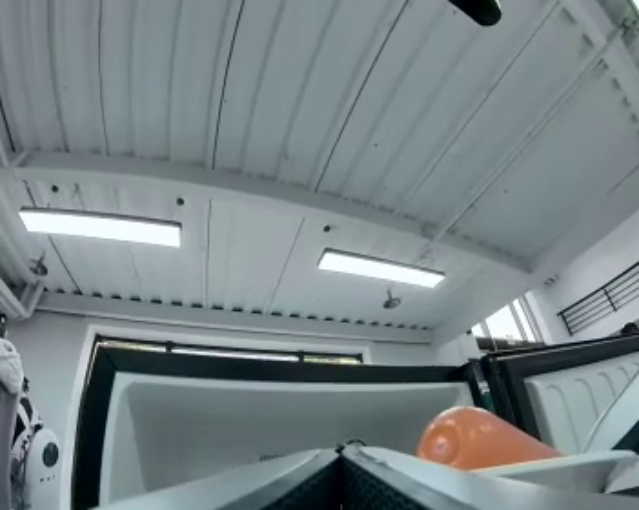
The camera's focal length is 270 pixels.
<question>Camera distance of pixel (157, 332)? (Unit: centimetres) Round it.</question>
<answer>285</answer>
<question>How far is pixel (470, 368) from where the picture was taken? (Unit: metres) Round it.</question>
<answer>0.30</answer>
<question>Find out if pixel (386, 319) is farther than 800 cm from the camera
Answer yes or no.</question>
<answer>No</answer>
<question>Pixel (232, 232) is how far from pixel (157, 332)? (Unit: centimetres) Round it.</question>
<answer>165</answer>
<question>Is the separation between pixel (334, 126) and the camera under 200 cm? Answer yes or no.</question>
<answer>Yes</answer>
